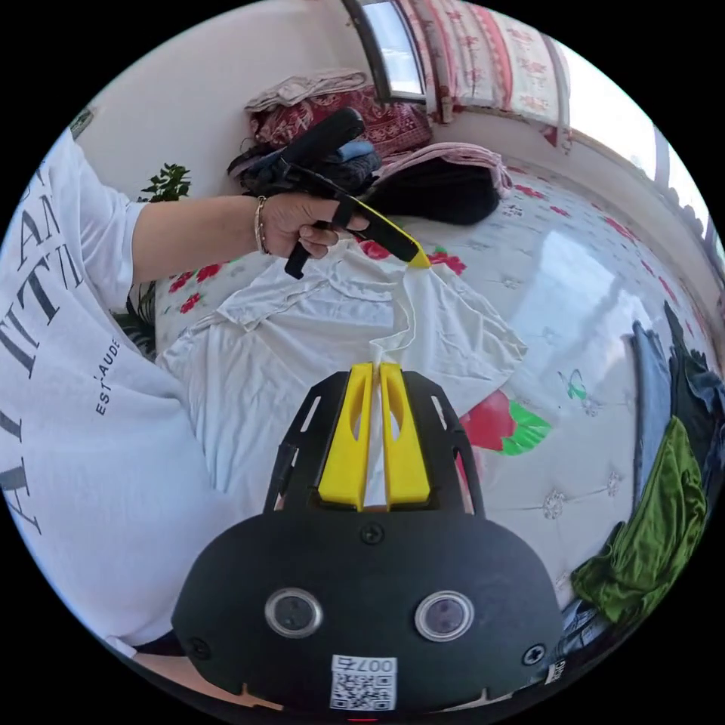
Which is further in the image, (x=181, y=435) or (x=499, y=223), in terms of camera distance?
(x=499, y=223)

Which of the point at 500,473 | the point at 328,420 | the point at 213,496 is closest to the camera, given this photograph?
the point at 328,420

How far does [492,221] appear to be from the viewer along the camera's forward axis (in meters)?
0.432

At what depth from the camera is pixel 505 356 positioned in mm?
257

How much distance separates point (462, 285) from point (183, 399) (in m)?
0.569

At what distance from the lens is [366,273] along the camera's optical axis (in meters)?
0.390

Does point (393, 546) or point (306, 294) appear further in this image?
point (306, 294)

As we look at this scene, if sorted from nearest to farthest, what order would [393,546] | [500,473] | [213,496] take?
[393,546] → [500,473] → [213,496]

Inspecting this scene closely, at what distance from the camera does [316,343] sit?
326mm

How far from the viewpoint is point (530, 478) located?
0.601 ft

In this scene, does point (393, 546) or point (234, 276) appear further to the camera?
point (234, 276)

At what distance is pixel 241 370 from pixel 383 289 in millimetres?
286

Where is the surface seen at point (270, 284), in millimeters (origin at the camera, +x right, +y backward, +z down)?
(-202, -418, -187)

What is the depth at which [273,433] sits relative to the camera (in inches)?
10.56

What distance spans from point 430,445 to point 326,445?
0.038 metres

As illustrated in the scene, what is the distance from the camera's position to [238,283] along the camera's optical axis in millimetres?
479

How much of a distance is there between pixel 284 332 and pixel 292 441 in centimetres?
30.7

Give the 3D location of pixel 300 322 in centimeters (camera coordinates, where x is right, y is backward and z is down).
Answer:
(-10.7, -35.2, -8.1)

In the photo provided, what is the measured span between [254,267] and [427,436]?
612 millimetres

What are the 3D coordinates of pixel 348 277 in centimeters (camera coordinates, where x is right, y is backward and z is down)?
(-2.8, -39.2, -18.0)

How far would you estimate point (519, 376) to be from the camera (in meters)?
0.243

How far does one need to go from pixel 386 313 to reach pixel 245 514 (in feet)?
1.194

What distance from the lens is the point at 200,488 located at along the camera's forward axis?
246 millimetres
